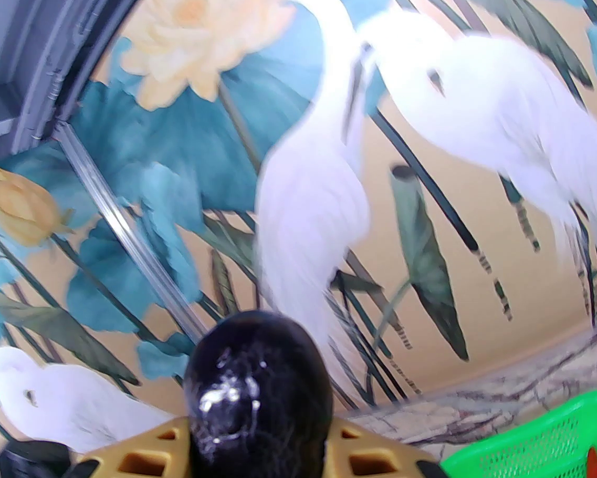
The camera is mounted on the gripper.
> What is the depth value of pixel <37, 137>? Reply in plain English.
The z-distance from the camera to pixel <37, 137> is 225.4 cm.
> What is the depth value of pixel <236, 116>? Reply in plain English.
The z-distance from the camera to pixel <236, 116> is 54.0 cm.
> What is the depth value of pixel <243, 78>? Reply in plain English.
The z-distance from the camera to pixel <243, 78> is 50.8 cm.
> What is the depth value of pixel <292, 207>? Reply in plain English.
The z-distance from the camera to pixel <292, 207> is 56.9 cm.
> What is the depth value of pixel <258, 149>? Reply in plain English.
The z-distance from the camera to pixel <258, 149> is 55.0 cm.
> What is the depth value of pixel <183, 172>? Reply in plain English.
The z-distance from the camera to pixel <183, 172> is 63.1 cm.
